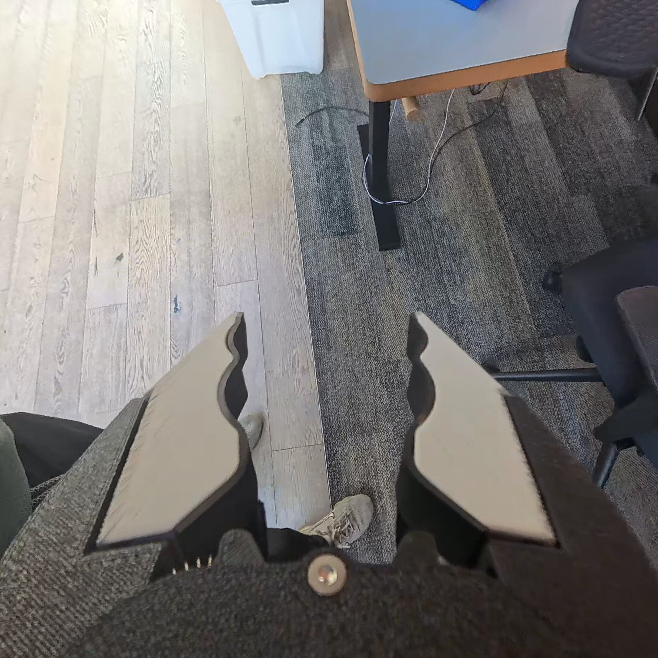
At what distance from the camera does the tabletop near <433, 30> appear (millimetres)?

632 millimetres.

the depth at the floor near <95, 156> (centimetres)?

156.7 centimetres.

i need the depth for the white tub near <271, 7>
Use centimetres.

131.9 centimetres.

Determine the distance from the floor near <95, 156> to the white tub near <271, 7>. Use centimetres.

93.3 centimetres.

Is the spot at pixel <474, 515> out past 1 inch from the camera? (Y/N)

Y.

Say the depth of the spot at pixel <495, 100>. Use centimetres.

144.3 centimetres.

